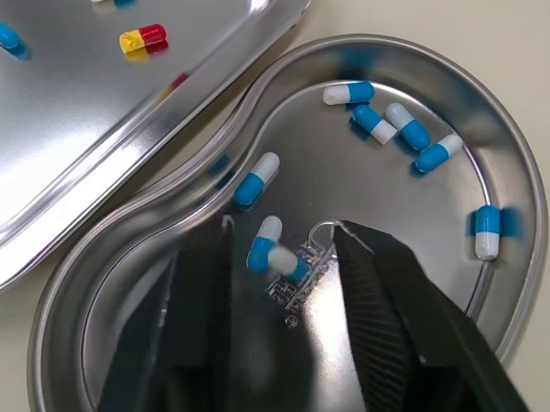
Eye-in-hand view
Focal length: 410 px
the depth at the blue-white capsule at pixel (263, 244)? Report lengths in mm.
That's 143 millimeters.
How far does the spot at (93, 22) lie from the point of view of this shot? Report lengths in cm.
Somewhere near 17.7 centimeters.
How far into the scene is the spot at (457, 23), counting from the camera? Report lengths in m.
Approximately 0.194 meters.
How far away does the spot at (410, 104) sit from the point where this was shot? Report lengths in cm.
About 16.8 centimeters from the camera.
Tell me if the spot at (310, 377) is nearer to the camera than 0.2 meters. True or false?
True
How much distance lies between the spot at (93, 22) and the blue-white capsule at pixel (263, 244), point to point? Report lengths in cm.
About 12.7 centimeters, straight-line.
